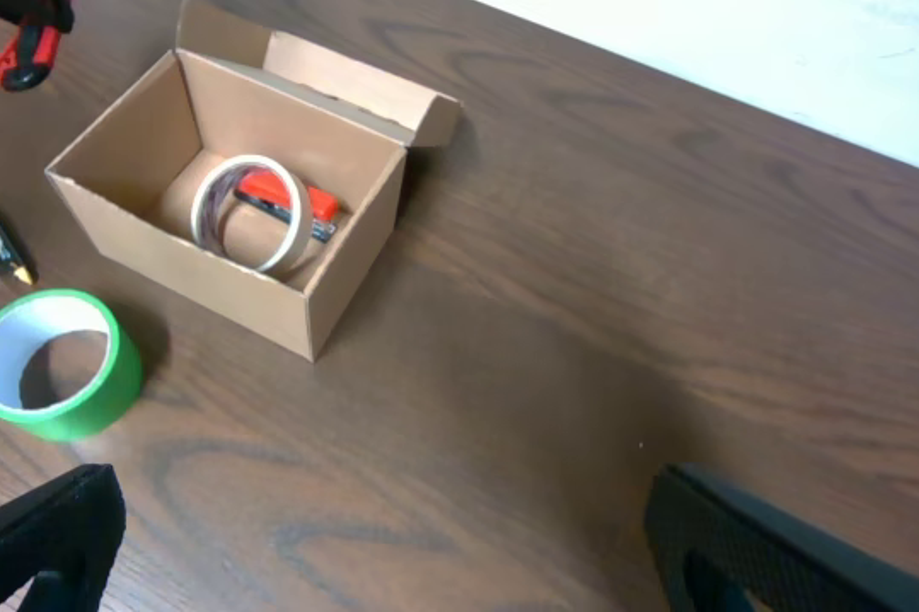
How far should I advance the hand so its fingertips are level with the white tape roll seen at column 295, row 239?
Close to 0.301 meters.
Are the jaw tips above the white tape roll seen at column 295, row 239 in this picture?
No.
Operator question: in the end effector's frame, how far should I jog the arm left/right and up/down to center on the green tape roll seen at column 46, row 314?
To center the green tape roll seen at column 46, row 314 on the tool axis, the gripper moves 0.226 meters to the left and 0.089 meters down.
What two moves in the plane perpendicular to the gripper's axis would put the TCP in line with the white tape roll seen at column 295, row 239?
The alignment correction needed for the white tape roll seen at column 295, row 239 in gripper coordinates is 0.062 meters to the left and 0.050 meters down.
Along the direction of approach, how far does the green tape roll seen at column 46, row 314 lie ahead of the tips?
0.260 meters forward.
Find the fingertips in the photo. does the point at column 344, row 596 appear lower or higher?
In the photo, the point at column 344, row 596 appears lower than the fingertips.
